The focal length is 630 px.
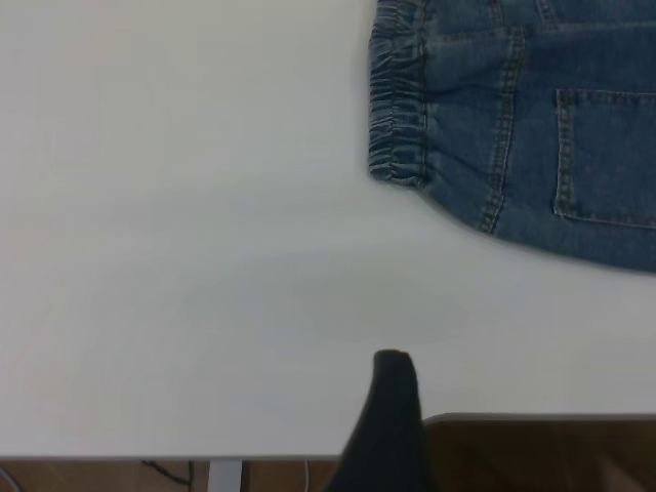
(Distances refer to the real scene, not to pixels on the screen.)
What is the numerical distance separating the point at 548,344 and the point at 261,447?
18.6 centimetres

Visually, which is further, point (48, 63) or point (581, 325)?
point (48, 63)

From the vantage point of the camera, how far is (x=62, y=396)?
1.301 feet

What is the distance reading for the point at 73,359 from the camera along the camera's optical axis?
0.410 m

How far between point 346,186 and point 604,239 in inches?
7.11

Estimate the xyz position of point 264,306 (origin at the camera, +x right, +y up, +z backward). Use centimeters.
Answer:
(-4.7, -3.6, -42.0)

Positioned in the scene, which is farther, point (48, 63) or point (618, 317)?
point (48, 63)

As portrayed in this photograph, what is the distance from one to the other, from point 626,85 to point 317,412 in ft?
1.067

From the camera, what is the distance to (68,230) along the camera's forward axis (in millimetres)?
465

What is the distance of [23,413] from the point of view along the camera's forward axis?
0.392 m

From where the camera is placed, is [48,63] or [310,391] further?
[48,63]

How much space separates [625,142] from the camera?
0.452m

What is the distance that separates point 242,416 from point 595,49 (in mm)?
366

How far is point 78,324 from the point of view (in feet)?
1.390

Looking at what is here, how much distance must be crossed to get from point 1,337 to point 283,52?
12.11 inches

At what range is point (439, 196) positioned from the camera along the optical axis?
441mm

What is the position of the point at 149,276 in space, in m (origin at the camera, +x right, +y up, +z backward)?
(-0.130, -0.016, -0.439)

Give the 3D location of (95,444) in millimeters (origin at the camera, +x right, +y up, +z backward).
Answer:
(-143, -114, -378)

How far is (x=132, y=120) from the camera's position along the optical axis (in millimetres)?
511

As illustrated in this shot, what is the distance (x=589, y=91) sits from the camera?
46.5 centimetres

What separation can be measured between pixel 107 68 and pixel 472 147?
0.316m
